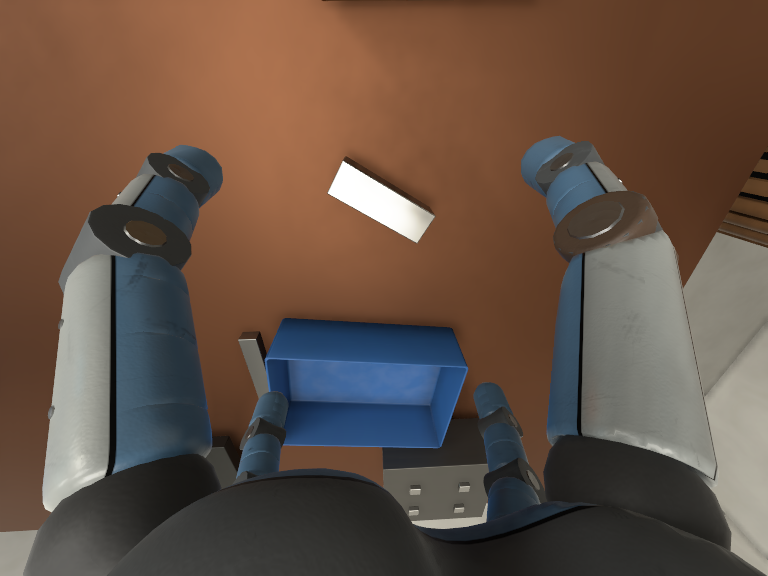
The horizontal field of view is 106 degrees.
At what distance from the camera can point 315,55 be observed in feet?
1.173

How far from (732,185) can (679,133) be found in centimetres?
14.9

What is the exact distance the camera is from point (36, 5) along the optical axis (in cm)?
32.4

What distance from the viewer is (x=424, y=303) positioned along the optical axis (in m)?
0.553

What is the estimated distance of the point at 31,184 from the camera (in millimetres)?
417

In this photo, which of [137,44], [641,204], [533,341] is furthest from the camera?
[533,341]

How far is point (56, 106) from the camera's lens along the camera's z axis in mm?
372

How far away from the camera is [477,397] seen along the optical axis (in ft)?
0.669

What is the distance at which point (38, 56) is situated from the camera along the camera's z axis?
0.347 m

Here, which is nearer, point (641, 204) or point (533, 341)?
point (641, 204)

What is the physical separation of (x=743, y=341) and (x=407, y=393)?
267.9 centimetres

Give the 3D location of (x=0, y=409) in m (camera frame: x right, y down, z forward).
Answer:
(-0.865, 0.274, 0.648)

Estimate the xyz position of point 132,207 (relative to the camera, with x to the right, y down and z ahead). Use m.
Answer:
(-0.066, -0.021, 0.075)

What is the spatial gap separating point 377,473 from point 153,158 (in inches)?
37.97

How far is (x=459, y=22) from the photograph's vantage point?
0.348 meters

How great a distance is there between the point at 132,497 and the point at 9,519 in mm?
1576

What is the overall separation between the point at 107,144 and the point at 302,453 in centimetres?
77.4

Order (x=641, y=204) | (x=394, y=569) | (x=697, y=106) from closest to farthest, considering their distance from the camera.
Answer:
1. (x=394, y=569)
2. (x=641, y=204)
3. (x=697, y=106)

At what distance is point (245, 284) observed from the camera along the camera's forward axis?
0.515 m

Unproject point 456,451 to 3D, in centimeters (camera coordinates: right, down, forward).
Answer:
(16.0, 36.2, 63.6)

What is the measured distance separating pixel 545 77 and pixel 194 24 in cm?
43.9

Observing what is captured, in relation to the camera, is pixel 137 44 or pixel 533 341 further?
pixel 533 341

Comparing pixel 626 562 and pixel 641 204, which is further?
pixel 641 204
